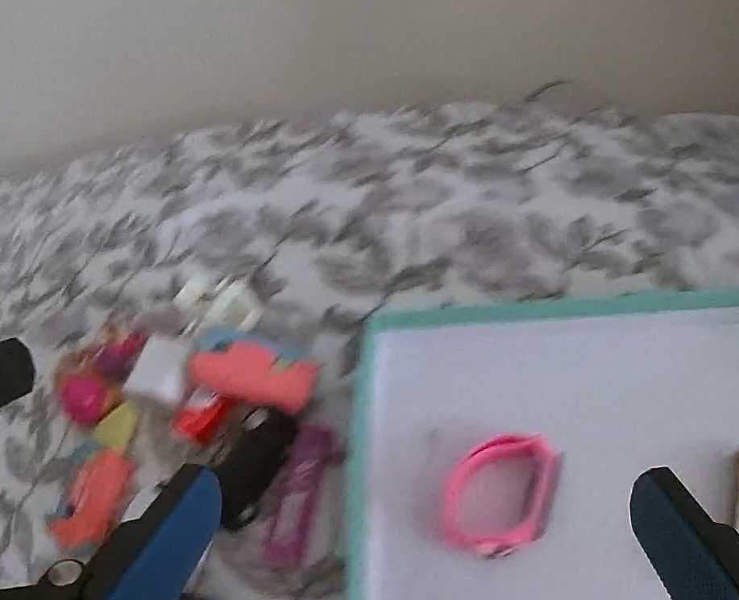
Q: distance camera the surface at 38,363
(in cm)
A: approximately 35.5 centimetres
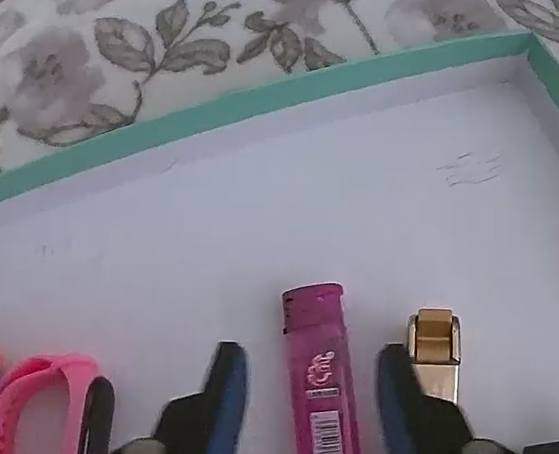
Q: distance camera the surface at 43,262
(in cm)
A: approximately 19.4 centimetres
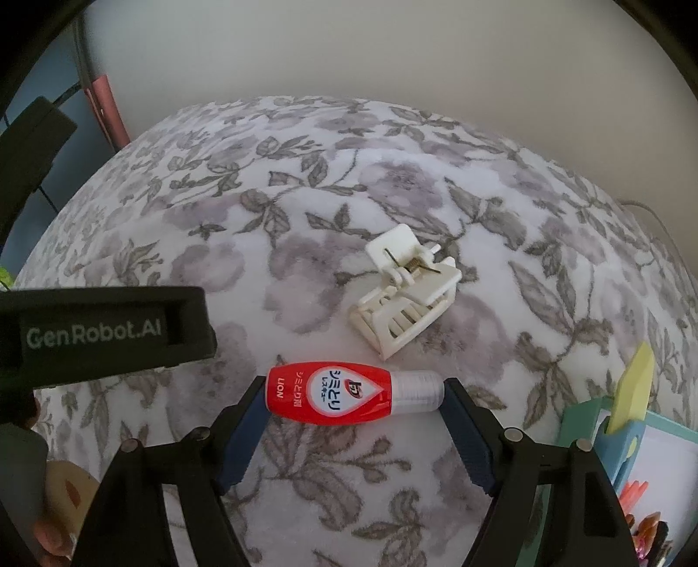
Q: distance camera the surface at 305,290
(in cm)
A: approximately 15.0 centimetres
